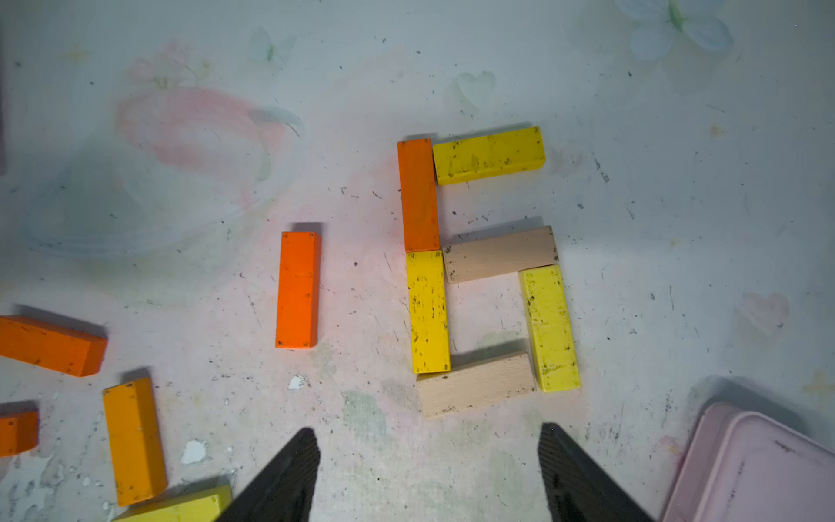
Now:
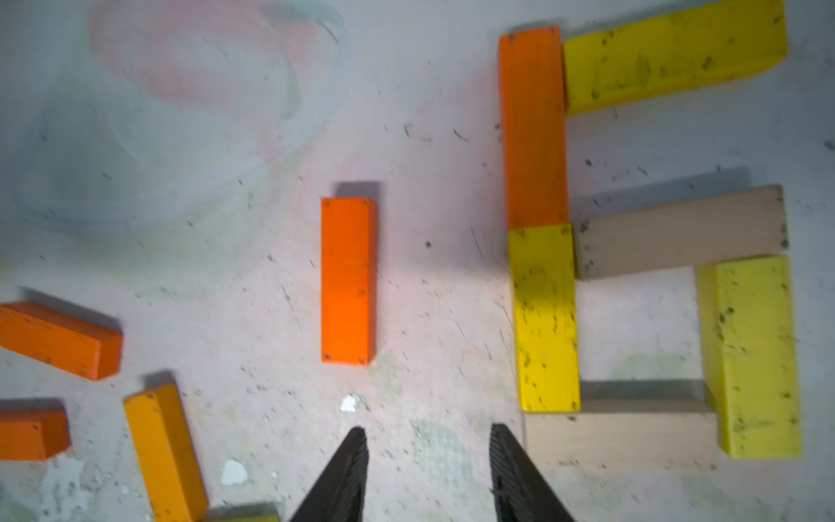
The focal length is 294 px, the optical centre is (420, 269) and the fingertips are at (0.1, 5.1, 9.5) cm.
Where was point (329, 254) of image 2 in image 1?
[285, 269]
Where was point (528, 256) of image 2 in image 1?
[416, 269]
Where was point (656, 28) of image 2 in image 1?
[480, 142]
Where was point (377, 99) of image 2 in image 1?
[323, 171]
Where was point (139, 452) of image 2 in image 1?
[111, 436]
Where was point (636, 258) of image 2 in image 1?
[479, 268]
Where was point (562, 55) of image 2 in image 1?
[432, 153]
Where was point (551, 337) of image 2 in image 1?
[430, 321]
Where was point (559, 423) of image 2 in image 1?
[438, 381]
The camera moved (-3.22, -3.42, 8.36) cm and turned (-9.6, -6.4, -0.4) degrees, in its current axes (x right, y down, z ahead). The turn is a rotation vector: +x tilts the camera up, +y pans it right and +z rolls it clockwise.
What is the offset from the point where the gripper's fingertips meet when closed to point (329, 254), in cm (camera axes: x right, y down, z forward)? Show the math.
Match in image 1: (285, 269)
Lens distortion: small
Without the rotation = (285, 269) rotated by (9.6, 6.4, 0.4) degrees = (322, 219)
Shift in y = 219 − 254 = -35 px
Pixels from centre = 219 − 269 = -50 px
Depth = (focal length × move down − pixels from centre × move ahead) ÷ shift = (294 × (-3.42) − (-50) × 8.36) ÷ (-35) = (-1005.48 − (-418)) ÷ (-35) = -587.48 ÷ (-35) = 16.8 cm
Right of the camera = (x − centre x) × depth ÷ focal length = (329 − 420) × 16.8 ÷ 294 = -5.2 cm
Down from the camera = (y − centre y) × depth ÷ focal length = (254 − 269) × 16.8 ÷ 294 = -0.9 cm
From the fingertips = (right, down, depth) − fingertips = (-5.2, -0.9, 16.8) − (0.1, 5.1, 9.5) = (-5.3, -6.0, 7.3) cm
If I closed now, would that point be between the fingertips? no
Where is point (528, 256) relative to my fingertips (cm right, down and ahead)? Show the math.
Match in image 1: (416, 269)
Lens distortion: small
Without the rotation = (416, 269) rotated by (9.6, 6.4, 0.4) degrees = (449, 219)
Shift in x = 449 − 528 = -79 px
Pixels from centre = 449 − 420 = 29 px
Depth = (focal length × move right − pixels from centre × move ahead) ÷ shift = (294 × (-3.22) − 29 × 8.36) ÷ (-79) = (-946.68 − 242.44) ÷ (-79) = -1189.12 ÷ (-79) = 15.1 cm
Right of the camera = (x − centre x) × depth ÷ focal length = (528 − 420) × 15.1 ÷ 294 = 5.5 cm
Down from the camera = (y − centre y) × depth ÷ focal length = (256 − 269) × 15.1 ÷ 294 = -0.7 cm
From the fingertips = (right, down, depth) − fingertips = (5.5, -0.7, 15.1) − (0.1, 5.1, 9.5) = (5.4, -5.8, 5.6) cm
If I closed now, would that point be between the fingertips? no
